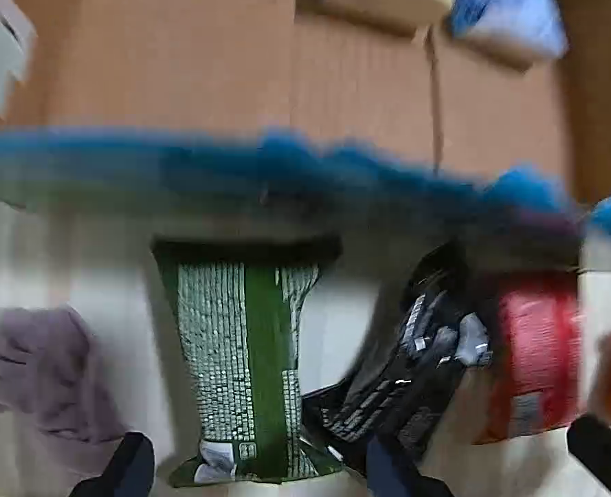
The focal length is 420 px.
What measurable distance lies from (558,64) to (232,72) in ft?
0.760

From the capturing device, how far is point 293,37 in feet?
0.688

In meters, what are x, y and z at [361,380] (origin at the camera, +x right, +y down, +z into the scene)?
(0.028, 0.062, 0.195)

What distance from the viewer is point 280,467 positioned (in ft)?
0.543

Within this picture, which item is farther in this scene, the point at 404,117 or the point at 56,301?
the point at 404,117

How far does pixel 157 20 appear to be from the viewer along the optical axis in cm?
19.4

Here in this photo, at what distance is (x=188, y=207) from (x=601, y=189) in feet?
0.807

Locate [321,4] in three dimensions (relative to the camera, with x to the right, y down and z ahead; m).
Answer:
(0.013, -0.142, 0.216)

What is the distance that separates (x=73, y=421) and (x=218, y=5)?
0.729 ft

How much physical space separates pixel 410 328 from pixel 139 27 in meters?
0.208

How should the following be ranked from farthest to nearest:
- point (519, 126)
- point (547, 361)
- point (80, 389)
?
point (519, 126), point (547, 361), point (80, 389)

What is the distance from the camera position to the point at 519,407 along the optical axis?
0.664 ft

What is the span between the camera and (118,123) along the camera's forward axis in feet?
0.612

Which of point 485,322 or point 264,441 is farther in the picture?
point 485,322

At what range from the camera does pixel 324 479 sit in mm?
206

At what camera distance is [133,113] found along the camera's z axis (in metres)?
0.189

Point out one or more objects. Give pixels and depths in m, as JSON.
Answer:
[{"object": "green packet", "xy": [244, 357], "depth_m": 0.163}, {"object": "red packet", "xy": [532, 357], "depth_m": 0.206}, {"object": "purple cloth", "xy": [45, 370], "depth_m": 0.151}, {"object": "black packet", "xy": [409, 370], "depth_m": 0.195}, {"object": "open cardboard box", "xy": [189, 34], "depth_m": 0.197}]

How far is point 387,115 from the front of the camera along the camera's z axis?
21.8 cm
